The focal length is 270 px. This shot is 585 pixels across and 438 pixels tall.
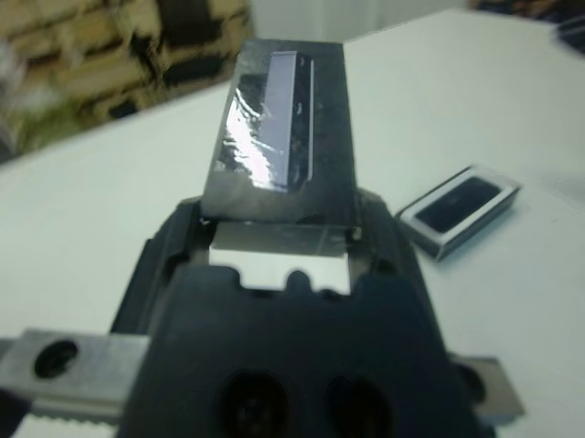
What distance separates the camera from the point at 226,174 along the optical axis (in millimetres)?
98

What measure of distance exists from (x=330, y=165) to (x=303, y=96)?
0.039m

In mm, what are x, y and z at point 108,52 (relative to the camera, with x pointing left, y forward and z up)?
(1471, 2294, 1456)

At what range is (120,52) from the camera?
230.8 cm

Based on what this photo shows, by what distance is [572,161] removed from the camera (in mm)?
276

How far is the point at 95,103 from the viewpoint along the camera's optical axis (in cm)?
230.8

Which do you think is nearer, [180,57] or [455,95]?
[455,95]

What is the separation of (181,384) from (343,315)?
0.030 meters

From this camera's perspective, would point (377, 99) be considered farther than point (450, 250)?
Yes

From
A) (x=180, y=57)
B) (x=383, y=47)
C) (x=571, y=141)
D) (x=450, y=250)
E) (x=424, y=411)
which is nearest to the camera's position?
(x=424, y=411)

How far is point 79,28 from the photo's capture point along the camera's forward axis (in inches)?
84.08

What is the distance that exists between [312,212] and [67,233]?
1.268ft

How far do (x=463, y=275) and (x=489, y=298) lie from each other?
0.023m

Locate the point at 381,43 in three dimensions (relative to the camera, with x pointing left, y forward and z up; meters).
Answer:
(-0.264, 0.690, 0.458)

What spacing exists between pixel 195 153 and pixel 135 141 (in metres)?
0.168

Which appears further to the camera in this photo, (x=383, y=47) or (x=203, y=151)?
(x=383, y=47)

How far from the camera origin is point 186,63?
2.324m

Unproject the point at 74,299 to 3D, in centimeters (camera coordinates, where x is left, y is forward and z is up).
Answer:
(20.5, 26.8, -7.9)

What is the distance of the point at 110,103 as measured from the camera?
235.9 cm

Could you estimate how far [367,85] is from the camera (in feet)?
1.676

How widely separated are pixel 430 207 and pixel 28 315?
15.79 inches

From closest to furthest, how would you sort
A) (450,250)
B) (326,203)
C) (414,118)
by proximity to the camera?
(326,203), (450,250), (414,118)

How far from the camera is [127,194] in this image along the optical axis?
1.261 feet
